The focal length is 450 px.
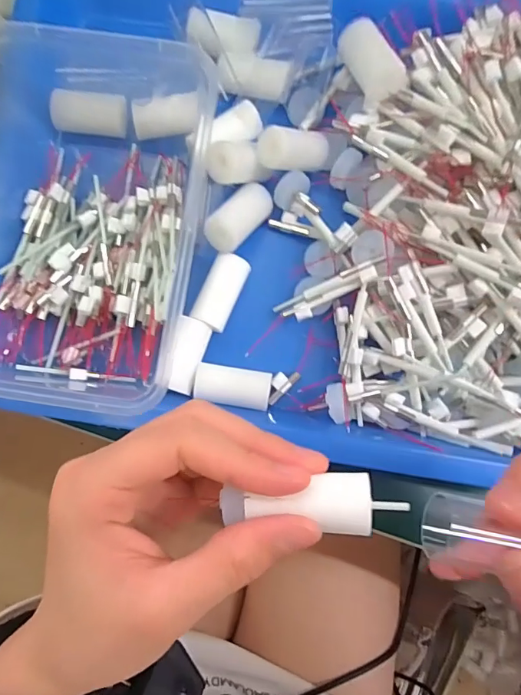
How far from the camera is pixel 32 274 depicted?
237 mm

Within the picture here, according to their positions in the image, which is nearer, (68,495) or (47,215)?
(68,495)

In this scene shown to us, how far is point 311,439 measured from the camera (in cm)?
25.3

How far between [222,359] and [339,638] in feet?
0.99

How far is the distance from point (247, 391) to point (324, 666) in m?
0.30

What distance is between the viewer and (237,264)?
250 millimetres

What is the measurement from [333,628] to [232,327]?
0.31 m

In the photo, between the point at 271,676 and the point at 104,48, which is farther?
the point at 271,676

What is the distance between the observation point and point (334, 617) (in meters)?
0.40

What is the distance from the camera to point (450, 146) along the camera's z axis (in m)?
0.24

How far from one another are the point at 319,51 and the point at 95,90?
0.13 m

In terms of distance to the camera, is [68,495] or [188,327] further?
[188,327]

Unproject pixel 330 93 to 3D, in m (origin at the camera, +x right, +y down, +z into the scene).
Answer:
(0.038, -0.142, 0.275)

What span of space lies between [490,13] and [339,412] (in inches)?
8.59

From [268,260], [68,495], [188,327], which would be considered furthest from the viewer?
[268,260]

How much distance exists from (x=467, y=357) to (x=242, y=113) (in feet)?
0.58

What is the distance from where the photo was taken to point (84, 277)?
0.24 m

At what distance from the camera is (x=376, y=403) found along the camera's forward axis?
0.799 ft

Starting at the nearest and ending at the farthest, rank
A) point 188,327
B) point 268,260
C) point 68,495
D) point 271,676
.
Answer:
point 68,495 → point 188,327 → point 268,260 → point 271,676

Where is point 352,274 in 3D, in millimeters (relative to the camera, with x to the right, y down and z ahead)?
(47, -37, 247)

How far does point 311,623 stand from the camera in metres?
0.40

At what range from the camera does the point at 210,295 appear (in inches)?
9.79

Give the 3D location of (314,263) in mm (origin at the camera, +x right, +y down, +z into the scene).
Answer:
(29, -45, 262)
